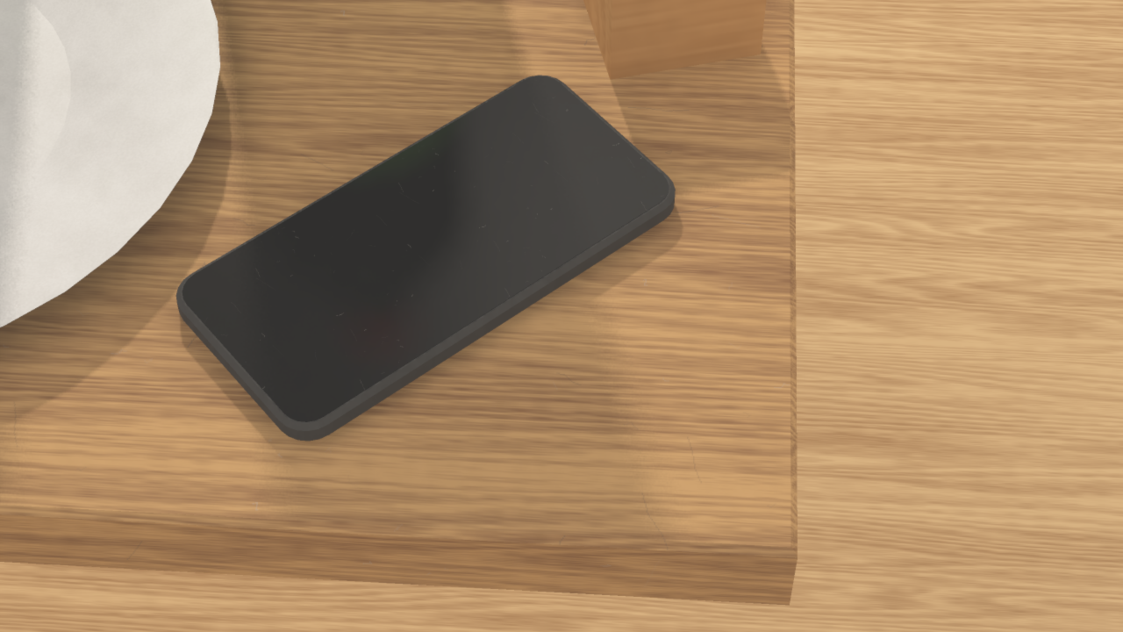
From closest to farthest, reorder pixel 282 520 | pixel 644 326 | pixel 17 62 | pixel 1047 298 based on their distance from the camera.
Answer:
pixel 282 520 < pixel 644 326 < pixel 17 62 < pixel 1047 298

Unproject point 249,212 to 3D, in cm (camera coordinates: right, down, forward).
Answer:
(-9.6, -3.2, 64.9)

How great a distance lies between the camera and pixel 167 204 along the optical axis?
2.135 ft

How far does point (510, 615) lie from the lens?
1.329 meters

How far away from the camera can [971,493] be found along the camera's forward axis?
1384mm

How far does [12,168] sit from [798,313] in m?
0.887

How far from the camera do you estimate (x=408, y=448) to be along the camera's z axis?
59.6cm

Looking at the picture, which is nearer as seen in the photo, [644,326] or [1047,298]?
[644,326]

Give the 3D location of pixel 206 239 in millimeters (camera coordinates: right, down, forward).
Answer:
(-108, -23, 642)

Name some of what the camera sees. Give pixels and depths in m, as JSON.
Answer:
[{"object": "phone", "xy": [422, 254], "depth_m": 0.628}]

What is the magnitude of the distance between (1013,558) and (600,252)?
0.794m

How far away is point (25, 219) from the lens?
25.03 inches

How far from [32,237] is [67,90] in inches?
2.62

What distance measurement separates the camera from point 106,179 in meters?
0.641

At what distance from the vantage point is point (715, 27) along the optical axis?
0.675 m

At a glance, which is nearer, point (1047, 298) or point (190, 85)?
point (190, 85)

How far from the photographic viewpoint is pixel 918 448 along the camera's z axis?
55.35 inches

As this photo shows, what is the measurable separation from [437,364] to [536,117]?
0.314ft
